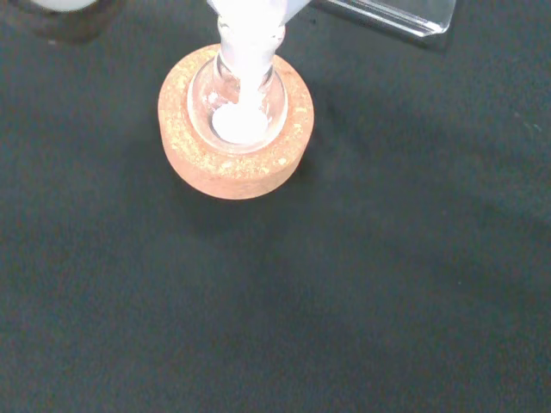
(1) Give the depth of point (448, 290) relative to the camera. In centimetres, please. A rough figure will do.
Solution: 28 cm
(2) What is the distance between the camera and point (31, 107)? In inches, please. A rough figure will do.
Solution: 11 in
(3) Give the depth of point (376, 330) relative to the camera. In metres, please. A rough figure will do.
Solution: 0.27 m
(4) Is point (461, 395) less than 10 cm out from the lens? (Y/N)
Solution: N
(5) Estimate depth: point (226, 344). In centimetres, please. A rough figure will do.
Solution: 25 cm
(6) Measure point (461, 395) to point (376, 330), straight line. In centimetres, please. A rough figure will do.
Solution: 5 cm
